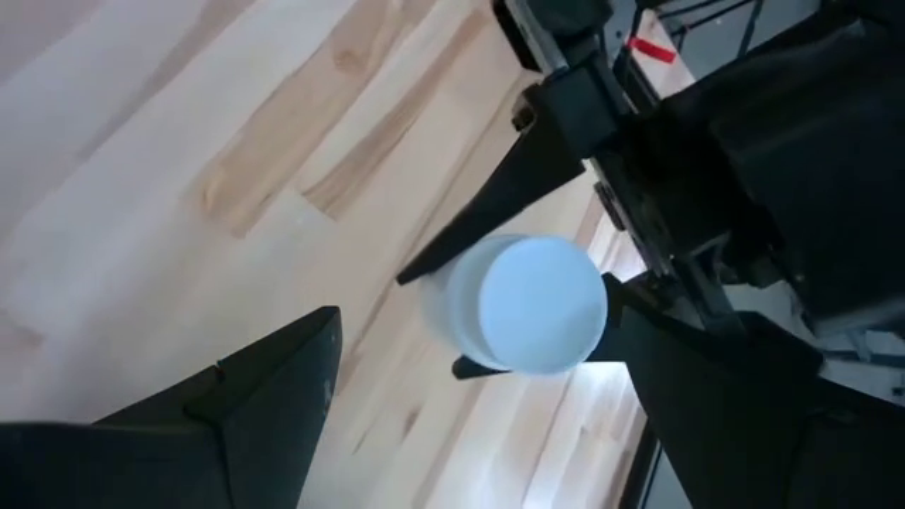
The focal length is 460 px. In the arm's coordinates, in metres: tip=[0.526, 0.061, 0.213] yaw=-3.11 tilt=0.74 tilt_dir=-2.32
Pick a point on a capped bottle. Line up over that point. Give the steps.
Capped bottle: at (530, 303)
Going straight down, the gripper lands at: (487, 328)
Error right in the picture ≈ 0.010 m
Error up in the picture ≈ 0.007 m
Picture right, in the arm's axes = (cos(yaw), sin(yaw)) = (cos(-3.11), sin(-3.11)) = (-1.000, -0.032)
Picture up, in the arm's axes = (-sin(yaw), cos(yaw)) = (0.032, -1.000)
Move = error right * picture right + error up * picture up = 0.010 * (-1.000, -0.032) + 0.007 * (0.032, -1.000) = (-0.010, -0.007) m
Target = tip + move = (0.526, 0.061) + (-0.010, -0.007) = (0.516, 0.054) m
Distance to move = sqrt((-0.010)^2 + (-0.007)^2) = 0.012 m
Lined up before moving (within 0.02 m)? 0.012 < 0.02, so yes
